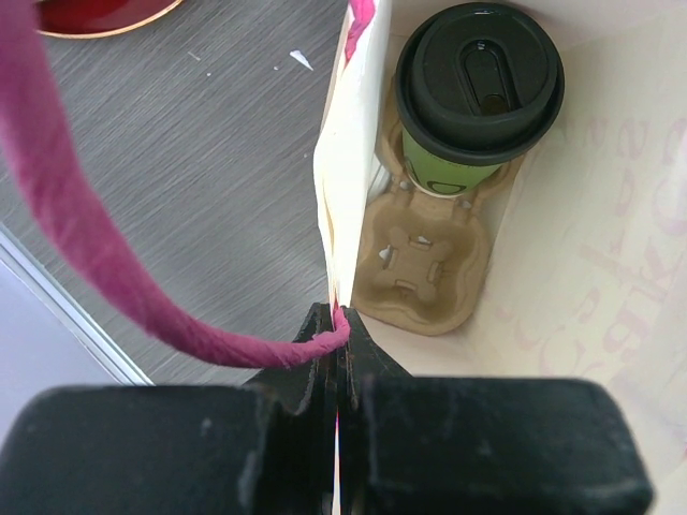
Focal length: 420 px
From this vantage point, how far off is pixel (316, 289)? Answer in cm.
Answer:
39.7 centimeters.
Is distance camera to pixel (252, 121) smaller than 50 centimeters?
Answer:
Yes.
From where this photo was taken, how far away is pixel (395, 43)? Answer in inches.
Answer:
12.7 inches.
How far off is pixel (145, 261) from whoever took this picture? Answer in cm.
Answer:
39.4 centimeters.
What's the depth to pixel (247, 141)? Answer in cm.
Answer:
35.9 centimeters.
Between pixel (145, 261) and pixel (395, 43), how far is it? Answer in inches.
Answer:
11.5 inches.
